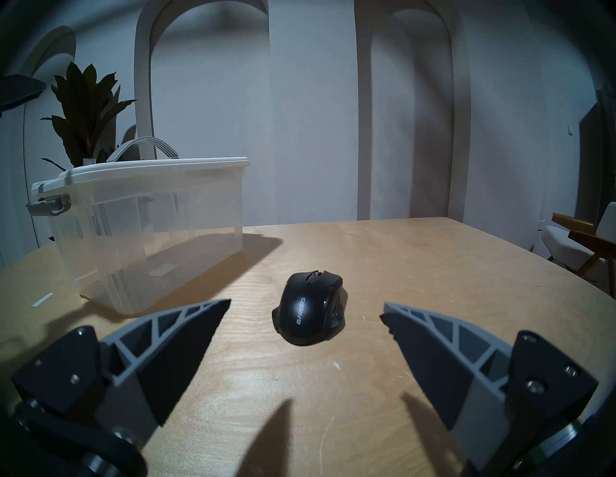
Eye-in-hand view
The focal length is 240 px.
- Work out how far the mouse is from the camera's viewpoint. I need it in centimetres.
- 22.3 cm
